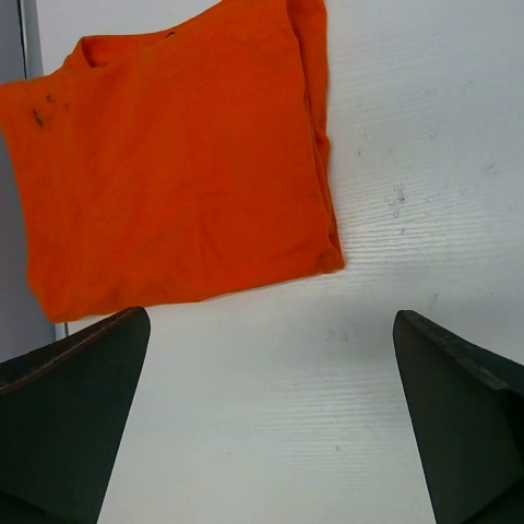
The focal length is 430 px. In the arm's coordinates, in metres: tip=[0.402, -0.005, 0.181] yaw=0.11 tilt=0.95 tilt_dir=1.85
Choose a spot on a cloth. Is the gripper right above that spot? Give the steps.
Cloth: at (170, 153)
Going straight down, the gripper lands at: (332, 303)
Error right in the picture: about -0.120 m
Error up in the picture: about 0.111 m
Picture right, in the arm's axes = (cos(yaw), sin(yaw)) = (cos(0.11), sin(0.11)) = (0.994, 0.110)
Picture up, in the arm's axes = (-sin(yaw), cos(yaw)) = (-0.110, 0.994)
Move = error right * picture right + error up * picture up = -0.120 * (0.994, 0.110) + 0.111 * (-0.110, 0.994) = (-0.131, 0.097) m
New position = tip + move = (0.402, -0.005) + (-0.131, 0.097) = (0.271, 0.092) m
Distance to move = sqrt((-0.131)^2 + 0.097^2) = 0.163 m
Lined up (within 0.02 m)? 0.163 >= 0.02, so no
